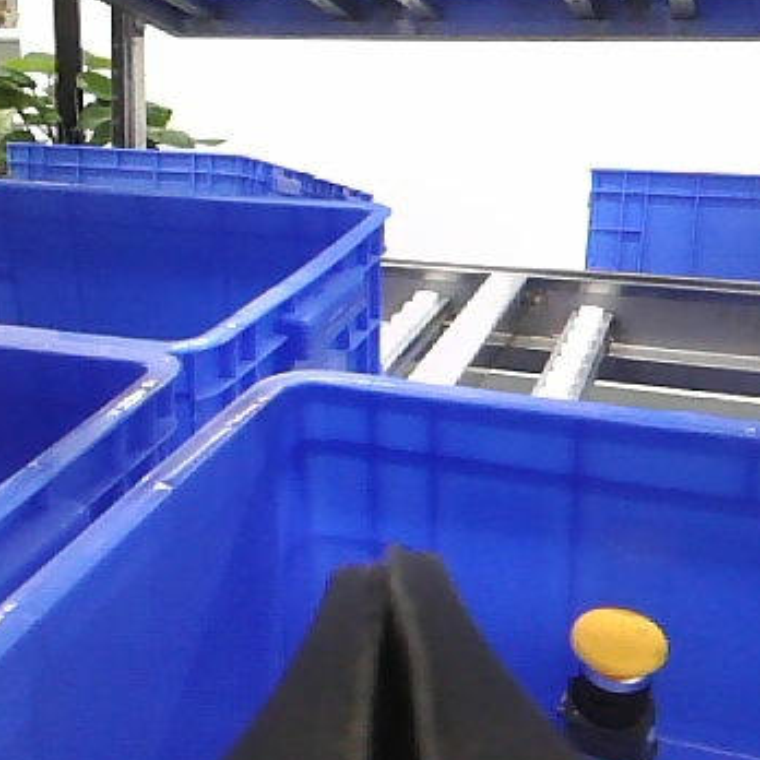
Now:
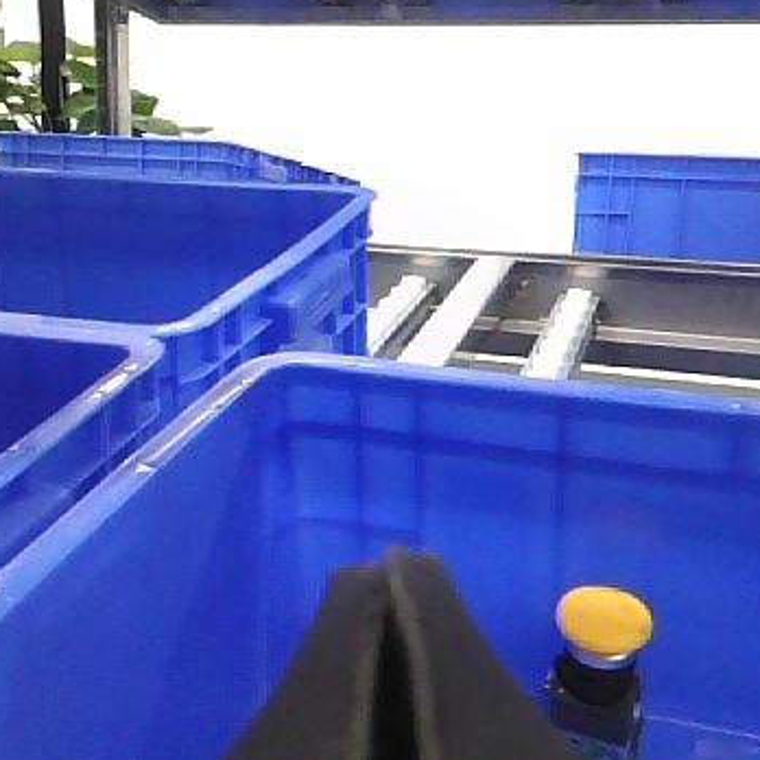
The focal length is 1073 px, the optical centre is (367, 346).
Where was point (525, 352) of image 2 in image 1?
[538, 369]
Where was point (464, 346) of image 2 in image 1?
[476, 362]
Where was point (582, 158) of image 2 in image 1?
[595, 174]
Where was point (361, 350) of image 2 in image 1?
[374, 366]
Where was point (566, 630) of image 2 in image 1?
[581, 652]
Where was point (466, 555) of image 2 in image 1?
[480, 575]
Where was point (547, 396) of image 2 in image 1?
[561, 417]
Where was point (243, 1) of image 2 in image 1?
[258, 15]
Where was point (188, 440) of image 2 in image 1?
[206, 458]
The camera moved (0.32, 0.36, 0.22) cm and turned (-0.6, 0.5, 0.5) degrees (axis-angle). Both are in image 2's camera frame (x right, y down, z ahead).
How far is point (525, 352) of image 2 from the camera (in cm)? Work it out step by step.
Same point in image 1: (538, 369)
Lens distortion: small
Corrected for the turn = (538, 369) rotated by (0.6, -0.5, -0.5) degrees = (529, 356)
Parallax in x = 529 - 525 = 4 px, too small to triangulate
Depth ≈ 110.2 cm
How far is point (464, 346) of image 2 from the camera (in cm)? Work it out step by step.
Same point in image 1: (476, 362)
Lens distortion: small
Corrected for the turn = (476, 362) rotated by (0.6, -0.5, -0.5) degrees = (467, 350)
Parallax in y = 350 - 346 = 4 px, too small to triangulate
Depth ≈ 99.6 cm
